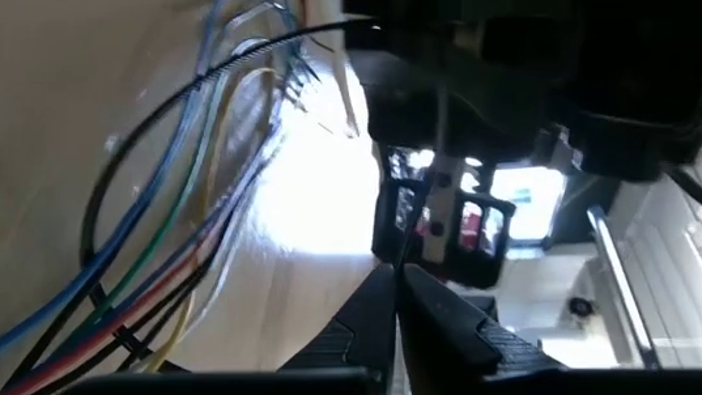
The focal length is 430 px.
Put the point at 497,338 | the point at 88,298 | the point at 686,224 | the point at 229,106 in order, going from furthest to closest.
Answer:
the point at 686,224
the point at 229,106
the point at 88,298
the point at 497,338

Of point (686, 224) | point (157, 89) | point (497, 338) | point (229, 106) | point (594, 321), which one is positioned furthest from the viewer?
point (594, 321)

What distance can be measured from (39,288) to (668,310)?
3166 millimetres

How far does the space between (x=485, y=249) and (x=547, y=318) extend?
3.402m

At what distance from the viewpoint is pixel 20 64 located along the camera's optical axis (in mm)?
83

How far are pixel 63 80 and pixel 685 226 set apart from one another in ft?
10.327

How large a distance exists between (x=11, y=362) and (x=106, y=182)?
0.042m

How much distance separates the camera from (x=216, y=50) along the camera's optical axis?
0.153 m

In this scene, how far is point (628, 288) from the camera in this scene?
2.683 meters

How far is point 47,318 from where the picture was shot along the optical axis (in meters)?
0.087

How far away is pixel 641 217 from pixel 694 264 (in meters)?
0.514

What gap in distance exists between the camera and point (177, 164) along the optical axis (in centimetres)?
13.0

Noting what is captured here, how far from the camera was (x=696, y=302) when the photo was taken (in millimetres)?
2309

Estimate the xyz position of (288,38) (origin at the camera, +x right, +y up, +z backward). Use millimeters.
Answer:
(-31, 77, -210)

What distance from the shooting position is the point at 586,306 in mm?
2987

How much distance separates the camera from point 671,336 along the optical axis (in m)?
2.394

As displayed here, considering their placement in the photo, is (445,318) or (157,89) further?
(157,89)

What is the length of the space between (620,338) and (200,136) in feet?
10.832

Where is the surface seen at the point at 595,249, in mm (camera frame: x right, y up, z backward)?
(1741, -367, -2956)

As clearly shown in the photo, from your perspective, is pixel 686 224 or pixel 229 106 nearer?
pixel 229 106

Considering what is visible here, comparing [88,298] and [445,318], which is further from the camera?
[88,298]

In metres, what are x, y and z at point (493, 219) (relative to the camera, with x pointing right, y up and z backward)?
(0.061, -0.009, -0.179)

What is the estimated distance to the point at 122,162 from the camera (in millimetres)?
108
